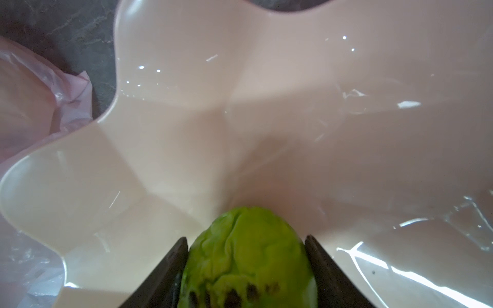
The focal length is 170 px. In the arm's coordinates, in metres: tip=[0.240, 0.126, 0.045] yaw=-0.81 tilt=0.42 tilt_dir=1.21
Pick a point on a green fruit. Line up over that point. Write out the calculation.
Green fruit: at (249, 268)
Spot straight below the gripper: (241, 248)
Offset right in the image ≈ 0.008 m
Offset up in the image ≈ 0.010 m (measured in the arm's xy plane; from this camera angle, the point appears below the landing spot)
Image right, in the arm's axes = (cos(yaw), sin(yaw)) = (cos(-0.81), sin(-0.81)) = (0.689, -0.724)
Image up, in the arm's axes = (-sin(yaw), cos(yaw)) = (0.724, 0.689)
Move = offset right × image right + offset up × image up = 0.008 × (0.689, -0.724) + 0.010 × (0.724, 0.689) = (0.013, 0.001) m
Target = tip + move = (0.240, 0.126) + (0.013, 0.001) = (0.253, 0.127) m
Distance to move = √(0.013² + 0.001²) = 0.013 m
Lined up already (within 0.02 m)? 0.013 < 0.02, so yes
